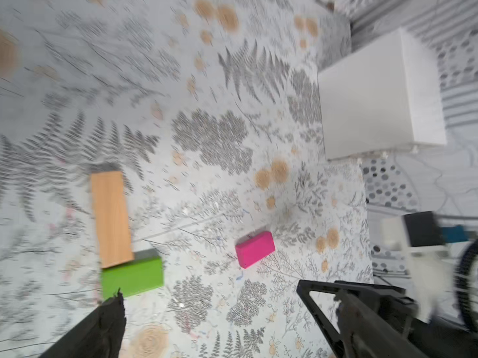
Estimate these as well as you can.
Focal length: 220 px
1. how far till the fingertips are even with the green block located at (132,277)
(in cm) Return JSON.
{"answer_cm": 10.0}
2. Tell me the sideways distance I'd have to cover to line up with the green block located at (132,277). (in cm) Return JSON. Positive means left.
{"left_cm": 9.7}
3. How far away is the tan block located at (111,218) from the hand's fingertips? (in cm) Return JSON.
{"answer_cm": 17.2}
